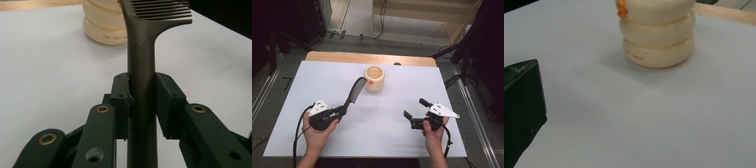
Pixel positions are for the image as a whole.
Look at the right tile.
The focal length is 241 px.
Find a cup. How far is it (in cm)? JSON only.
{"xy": [657, 21], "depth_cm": 28.2}
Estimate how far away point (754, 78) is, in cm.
29.5
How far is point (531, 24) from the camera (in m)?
0.48
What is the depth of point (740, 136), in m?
0.23
